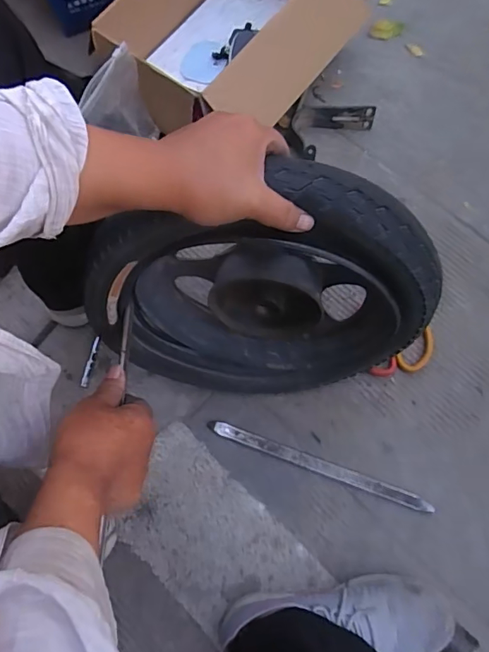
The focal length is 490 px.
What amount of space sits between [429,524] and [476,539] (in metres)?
0.056

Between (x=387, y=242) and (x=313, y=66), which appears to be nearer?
(x=387, y=242)

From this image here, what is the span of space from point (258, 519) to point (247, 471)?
0.192 ft

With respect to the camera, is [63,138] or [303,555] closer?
[63,138]

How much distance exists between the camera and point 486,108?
2.566ft

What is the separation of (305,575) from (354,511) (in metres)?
0.097

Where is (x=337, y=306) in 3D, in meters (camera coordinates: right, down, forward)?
(0.134, -0.029, 0.705)

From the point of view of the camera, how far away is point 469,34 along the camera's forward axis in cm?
83.1

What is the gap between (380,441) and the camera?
633mm

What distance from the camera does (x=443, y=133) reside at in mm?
772

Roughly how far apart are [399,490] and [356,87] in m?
0.629

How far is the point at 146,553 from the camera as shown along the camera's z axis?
61.2 cm

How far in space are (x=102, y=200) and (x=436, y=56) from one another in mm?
755

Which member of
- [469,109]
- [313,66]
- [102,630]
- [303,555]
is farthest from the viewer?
[469,109]

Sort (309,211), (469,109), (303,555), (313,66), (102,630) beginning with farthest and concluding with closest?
(469,109)
(313,66)
(303,555)
(309,211)
(102,630)

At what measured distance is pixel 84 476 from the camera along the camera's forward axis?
33.9cm

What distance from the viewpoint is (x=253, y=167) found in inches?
13.41

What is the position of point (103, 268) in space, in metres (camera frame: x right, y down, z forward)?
(-0.121, -0.050, 0.422)

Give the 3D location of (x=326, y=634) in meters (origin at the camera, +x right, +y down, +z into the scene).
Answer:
(0.076, 0.288, 0.458)

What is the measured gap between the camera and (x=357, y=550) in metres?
0.596

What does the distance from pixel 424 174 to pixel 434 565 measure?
54.2 centimetres

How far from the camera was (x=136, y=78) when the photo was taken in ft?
2.158

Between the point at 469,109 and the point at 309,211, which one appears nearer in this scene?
the point at 309,211
